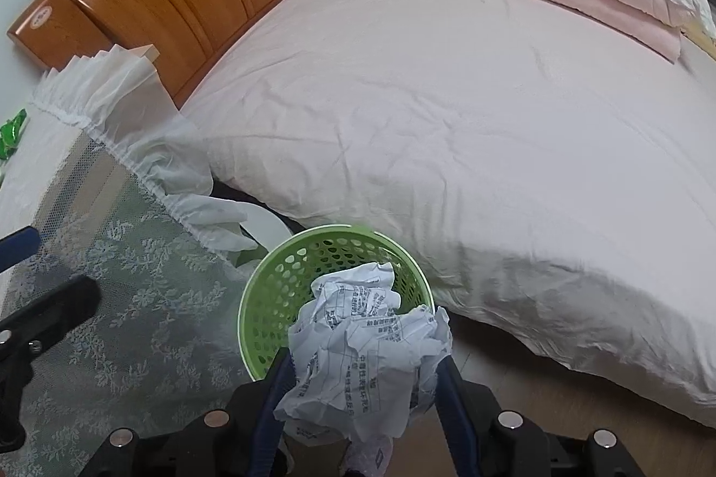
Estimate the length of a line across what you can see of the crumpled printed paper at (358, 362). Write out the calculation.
Actual size ≈ 5.2 cm
Endpoints: (295, 321), (429, 408)
Size in pixels = √((429 - 295)² + (408 - 321)²) = 160 px
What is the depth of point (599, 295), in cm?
40.9
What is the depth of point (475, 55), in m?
0.563
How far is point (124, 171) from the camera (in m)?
0.271
